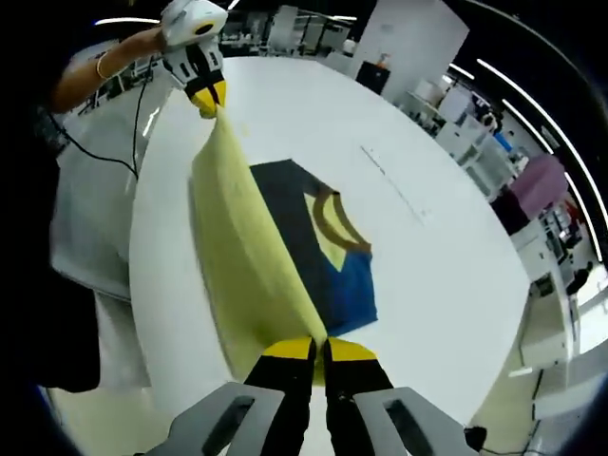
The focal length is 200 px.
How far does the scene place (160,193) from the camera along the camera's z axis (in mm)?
284

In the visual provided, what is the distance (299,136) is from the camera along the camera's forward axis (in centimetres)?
46.5

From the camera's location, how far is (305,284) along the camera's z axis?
0.901 feet

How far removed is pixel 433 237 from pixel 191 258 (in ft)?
1.564

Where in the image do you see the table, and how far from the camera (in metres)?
(446, 285), 0.349 metres

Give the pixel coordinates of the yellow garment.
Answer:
(242, 256)

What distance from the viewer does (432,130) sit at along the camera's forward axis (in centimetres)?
216.5

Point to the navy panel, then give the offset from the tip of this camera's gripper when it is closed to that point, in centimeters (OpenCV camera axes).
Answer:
[294, 214], offset (-4.4, -10.5, 19.9)

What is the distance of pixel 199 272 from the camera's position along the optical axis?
0.806 ft

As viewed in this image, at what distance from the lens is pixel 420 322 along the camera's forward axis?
29.4cm

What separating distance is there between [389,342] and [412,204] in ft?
1.074

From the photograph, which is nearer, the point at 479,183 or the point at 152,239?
the point at 152,239

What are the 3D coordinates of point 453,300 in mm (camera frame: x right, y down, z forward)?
(286, 116, 335)

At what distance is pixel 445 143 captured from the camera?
183.7 cm

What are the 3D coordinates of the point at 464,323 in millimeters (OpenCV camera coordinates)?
(311, 165, 314)

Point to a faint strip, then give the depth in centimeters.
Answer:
(394, 185), 46.0 centimeters

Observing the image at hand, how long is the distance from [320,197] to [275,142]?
0.200 m

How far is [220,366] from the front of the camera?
19.4 cm

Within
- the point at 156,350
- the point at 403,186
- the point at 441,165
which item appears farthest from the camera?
the point at 441,165

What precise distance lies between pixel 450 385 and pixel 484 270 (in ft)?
1.108

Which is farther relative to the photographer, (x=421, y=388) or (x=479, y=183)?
(x=479, y=183)
